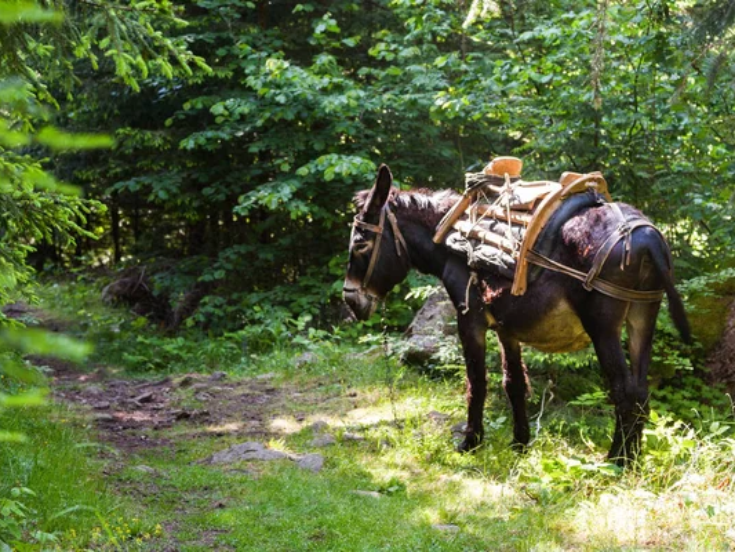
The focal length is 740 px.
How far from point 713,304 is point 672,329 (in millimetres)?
961

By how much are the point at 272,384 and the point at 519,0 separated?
589cm

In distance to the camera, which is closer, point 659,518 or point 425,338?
point 659,518

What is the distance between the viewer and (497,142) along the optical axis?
1222 centimetres

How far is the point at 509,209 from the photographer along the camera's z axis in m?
5.78

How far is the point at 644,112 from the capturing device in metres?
8.04

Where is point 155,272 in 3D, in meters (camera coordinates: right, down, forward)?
(-4.03, -0.07, 14.13)

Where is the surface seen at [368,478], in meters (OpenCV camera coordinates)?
(0.01, 1.61, 5.90)

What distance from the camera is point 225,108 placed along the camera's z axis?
11.6 m

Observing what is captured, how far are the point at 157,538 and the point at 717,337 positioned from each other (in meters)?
5.73

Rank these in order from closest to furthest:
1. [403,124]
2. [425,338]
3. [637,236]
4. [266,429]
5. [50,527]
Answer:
[50,527] → [637,236] → [266,429] → [425,338] → [403,124]

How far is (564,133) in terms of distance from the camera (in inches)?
312

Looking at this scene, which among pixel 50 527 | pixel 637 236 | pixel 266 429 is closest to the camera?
pixel 50 527

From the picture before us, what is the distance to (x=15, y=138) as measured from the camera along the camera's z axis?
1740 mm

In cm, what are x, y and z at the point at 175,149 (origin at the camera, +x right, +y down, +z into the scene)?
(-325, -214, 1264)

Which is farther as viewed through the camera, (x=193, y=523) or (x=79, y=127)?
(x=79, y=127)

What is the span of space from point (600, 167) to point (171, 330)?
8.24 m

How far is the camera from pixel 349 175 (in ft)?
38.1

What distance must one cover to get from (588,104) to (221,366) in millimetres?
6361

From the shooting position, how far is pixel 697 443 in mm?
5163

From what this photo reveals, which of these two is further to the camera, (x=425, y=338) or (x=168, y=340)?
(x=168, y=340)

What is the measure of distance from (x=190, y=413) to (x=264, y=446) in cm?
176

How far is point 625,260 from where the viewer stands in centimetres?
489
